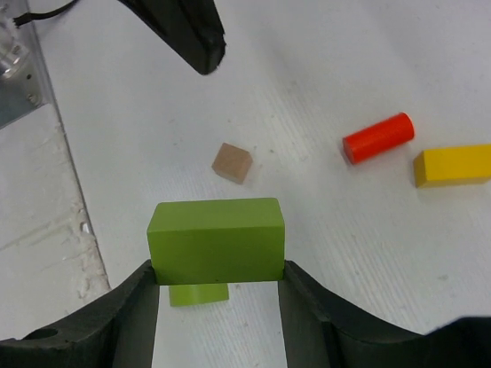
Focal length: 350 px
Moving the lime green block located at (221,241) over to the yellow bar located at (458,164) requires a horizontal shift in the frame to the right.
Horizontally in the image, the lime green block located at (221,241) is, relative to the red cylinder located at (392,132), to the left.
Judged by distance to the camera, the lime green block located at (221,241) versus the red cylinder located at (392,132) is closer.
toward the lime green block located at (221,241), the camera-relative depth direction for the yellow bar located at (458,164): closer
The way the lime green block located at (221,241) must go, vertically in the frame, to land at the red cylinder located at (392,132) is up.
Considering only the image's vertical axis, the way the lime green block located at (221,241) lies from the yellow bar located at (458,164) is down.
